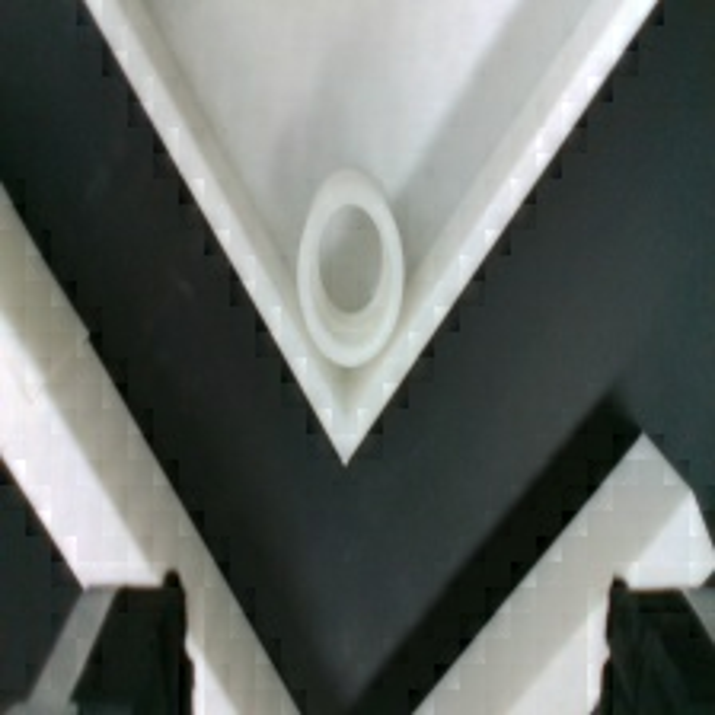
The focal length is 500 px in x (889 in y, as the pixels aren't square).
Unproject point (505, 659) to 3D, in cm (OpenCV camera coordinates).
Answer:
(5.5, 6.6, 19.4)

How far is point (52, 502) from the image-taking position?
0.168 m

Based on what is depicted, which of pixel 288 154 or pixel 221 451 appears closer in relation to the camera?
pixel 288 154

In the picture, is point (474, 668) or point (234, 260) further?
point (474, 668)

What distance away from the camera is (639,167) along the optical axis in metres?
0.180

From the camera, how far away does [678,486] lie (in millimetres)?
180

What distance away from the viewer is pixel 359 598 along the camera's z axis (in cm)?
20.4

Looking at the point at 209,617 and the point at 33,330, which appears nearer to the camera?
the point at 33,330

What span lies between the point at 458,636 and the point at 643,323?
99 millimetres

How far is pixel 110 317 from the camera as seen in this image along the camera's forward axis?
18.1 centimetres

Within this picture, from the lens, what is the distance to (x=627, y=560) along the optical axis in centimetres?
18.0

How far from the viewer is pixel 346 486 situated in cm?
19.6

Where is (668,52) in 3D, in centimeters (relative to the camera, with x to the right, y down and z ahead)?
(10.5, -5.8, 17.4)

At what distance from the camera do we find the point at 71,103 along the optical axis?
0.168m

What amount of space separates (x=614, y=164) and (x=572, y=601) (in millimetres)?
90

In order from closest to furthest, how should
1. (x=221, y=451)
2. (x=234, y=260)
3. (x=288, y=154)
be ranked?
(x=234, y=260)
(x=288, y=154)
(x=221, y=451)

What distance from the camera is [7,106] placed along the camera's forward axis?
0.549ft

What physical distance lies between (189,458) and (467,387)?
0.349 ft

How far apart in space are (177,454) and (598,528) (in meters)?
0.160

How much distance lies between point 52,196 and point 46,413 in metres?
0.043

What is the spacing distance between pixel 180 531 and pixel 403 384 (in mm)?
89

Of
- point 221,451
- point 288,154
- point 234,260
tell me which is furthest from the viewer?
point 221,451

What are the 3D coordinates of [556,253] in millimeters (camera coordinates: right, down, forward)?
(70, -20, 183)
